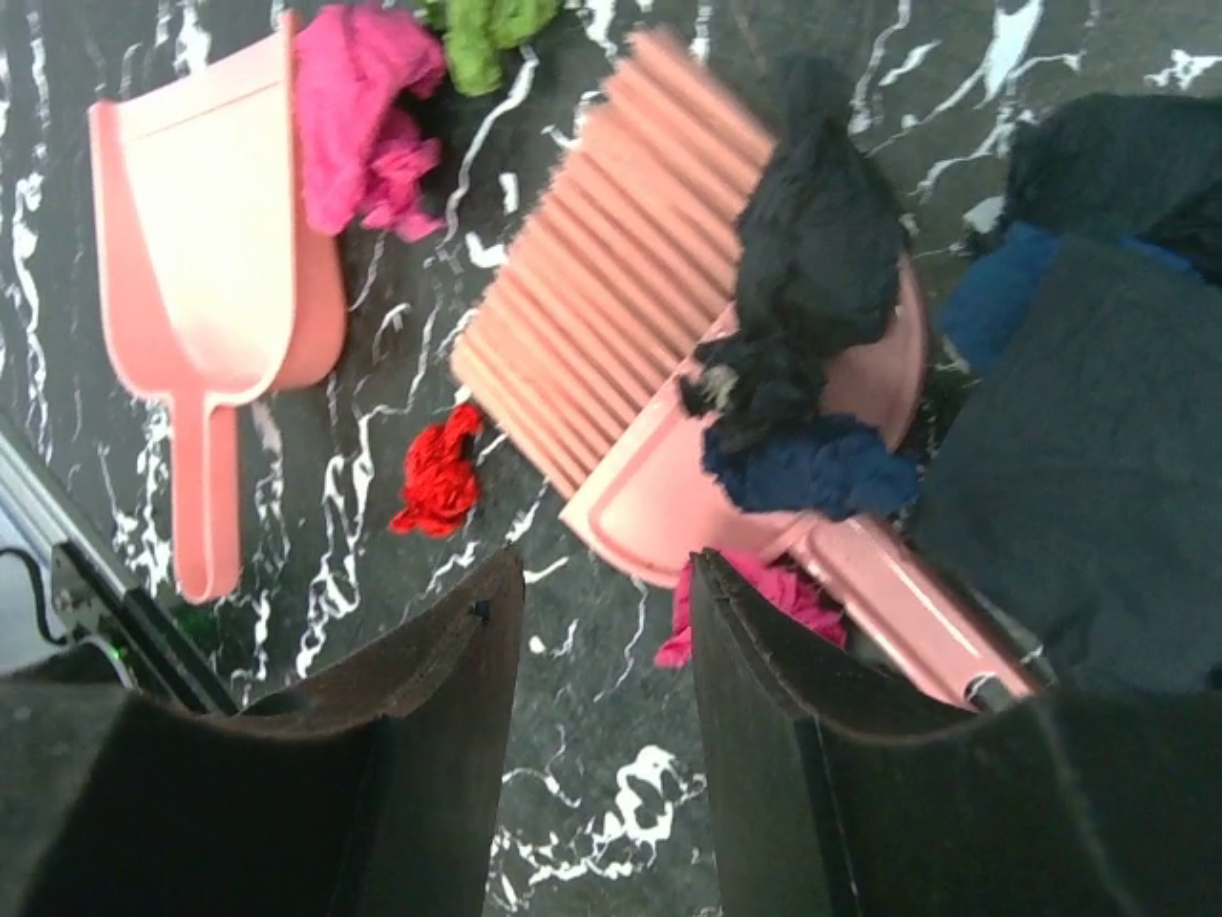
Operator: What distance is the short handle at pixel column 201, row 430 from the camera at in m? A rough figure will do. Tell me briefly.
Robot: It's 0.29 m away.
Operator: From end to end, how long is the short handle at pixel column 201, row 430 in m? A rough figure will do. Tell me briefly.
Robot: It's about 0.07 m long.
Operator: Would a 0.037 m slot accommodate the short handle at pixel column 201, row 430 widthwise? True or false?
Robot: True.
